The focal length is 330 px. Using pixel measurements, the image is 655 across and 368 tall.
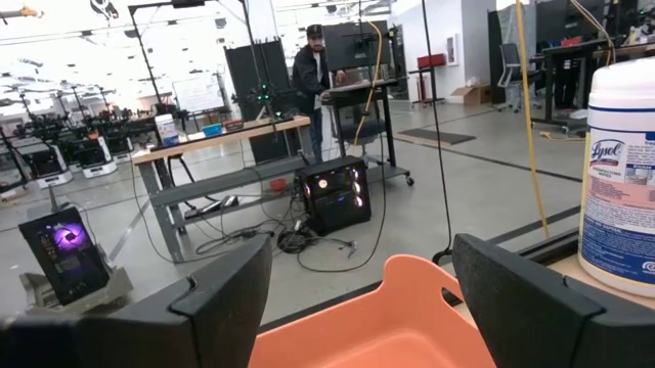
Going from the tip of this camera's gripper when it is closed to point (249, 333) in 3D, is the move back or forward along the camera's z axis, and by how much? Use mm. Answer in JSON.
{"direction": "back", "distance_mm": 24}

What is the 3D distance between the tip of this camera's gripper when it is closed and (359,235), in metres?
1.897

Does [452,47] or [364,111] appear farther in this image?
[452,47]

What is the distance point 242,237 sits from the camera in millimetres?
2234

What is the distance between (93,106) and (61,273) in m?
3.344

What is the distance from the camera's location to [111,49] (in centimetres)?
400.0

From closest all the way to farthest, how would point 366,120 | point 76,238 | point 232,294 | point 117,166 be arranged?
point 232,294 → point 76,238 → point 366,120 → point 117,166

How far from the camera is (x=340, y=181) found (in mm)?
2011

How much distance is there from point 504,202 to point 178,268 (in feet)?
6.563

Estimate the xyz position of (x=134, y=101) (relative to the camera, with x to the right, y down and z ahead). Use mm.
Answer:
(-2537, -1113, 4260)

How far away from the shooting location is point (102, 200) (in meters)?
3.426

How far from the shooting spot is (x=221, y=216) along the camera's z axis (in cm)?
257.5

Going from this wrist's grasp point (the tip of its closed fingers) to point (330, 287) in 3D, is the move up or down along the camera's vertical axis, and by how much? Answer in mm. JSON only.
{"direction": "down", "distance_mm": 457}

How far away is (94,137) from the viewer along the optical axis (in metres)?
4.116

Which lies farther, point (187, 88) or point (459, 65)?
point (459, 65)

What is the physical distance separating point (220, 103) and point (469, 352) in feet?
9.344

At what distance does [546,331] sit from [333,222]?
1.996 m

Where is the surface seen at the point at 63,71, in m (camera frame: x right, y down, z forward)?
(-3.181, -1.392, 3.912)

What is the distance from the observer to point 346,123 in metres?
2.449

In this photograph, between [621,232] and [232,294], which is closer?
[232,294]

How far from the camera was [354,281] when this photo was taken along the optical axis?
1576 millimetres

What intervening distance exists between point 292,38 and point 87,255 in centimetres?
328.6

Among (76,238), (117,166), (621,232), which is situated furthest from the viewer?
(117,166)

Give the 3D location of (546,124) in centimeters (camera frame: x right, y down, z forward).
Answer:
(235.1, -69.1, 357.9)

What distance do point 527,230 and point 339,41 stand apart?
61.06 inches

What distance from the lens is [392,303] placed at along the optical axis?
0.318 meters

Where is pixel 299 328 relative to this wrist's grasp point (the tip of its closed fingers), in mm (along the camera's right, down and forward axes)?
(-37, 106, 183)
